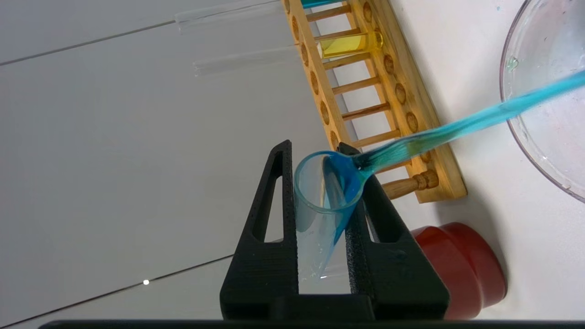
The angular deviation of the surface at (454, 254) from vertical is 2°.
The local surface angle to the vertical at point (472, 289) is 2°.
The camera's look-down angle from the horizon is 4°.
